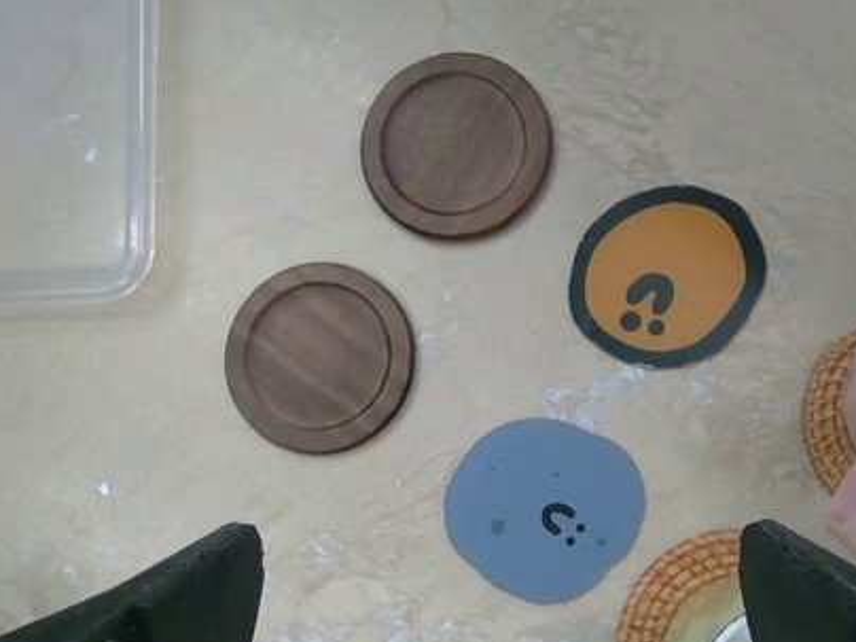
Operator: Someone wants to drag the blue-grey coaster at (545, 498) to the tan woven coaster at (700, 562). Do they drag it right or left in the picture?
Robot: right
Operator: In the frame, are the gripper jaws left or right of the dark brown coaster at (456, 145)?
Robot: right
Operator: Does the blue-grey coaster at (545, 498) need to move down or up in the image so that it reaches the dark brown coaster at (456, 145)?
Robot: up
Operator: The dark brown coaster at (456, 145) remains still. In the picture, must the tan woven coaster at (700, 562) travel down or up to get to it?
Robot: up
